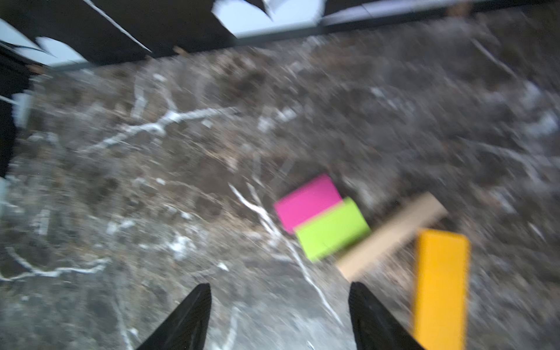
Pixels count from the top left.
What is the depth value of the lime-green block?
It's 18.1 cm away.
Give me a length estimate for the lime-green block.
6.1 cm end to end.
